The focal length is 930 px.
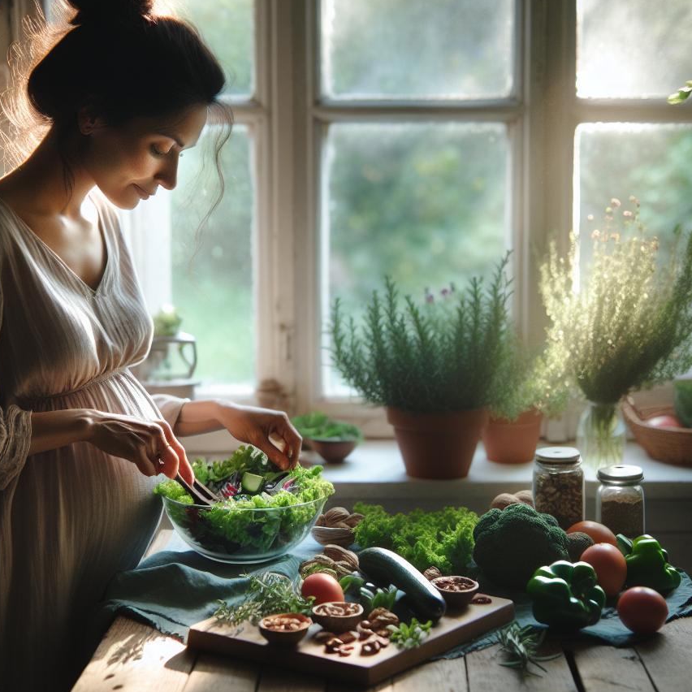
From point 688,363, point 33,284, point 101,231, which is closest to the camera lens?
point 33,284

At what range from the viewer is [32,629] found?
5.09 feet

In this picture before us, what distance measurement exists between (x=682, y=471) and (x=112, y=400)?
144 cm

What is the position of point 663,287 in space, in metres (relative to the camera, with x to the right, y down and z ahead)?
(0.77, -0.14, 2.25)

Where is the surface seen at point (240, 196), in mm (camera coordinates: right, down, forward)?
(-299, -423, 2609)

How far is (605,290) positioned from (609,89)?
65cm

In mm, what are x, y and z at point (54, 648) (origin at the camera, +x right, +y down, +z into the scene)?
(-489, 508, 1580)

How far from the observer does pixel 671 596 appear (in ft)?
5.30

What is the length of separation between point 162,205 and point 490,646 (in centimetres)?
165

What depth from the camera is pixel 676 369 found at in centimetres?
228

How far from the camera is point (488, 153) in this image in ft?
8.43

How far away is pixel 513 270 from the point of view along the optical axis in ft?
8.45

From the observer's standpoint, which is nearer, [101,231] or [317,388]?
[101,231]

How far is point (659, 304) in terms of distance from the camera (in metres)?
2.20

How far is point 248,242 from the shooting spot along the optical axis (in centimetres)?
263

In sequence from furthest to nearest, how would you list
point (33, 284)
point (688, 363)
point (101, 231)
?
point (688, 363), point (101, 231), point (33, 284)

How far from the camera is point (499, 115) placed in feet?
8.28

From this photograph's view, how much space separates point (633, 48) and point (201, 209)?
4.13 ft

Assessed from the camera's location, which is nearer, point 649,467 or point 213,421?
point 213,421

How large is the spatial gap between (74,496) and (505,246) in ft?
4.81

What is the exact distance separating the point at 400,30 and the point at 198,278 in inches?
35.2

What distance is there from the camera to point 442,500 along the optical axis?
2324 millimetres
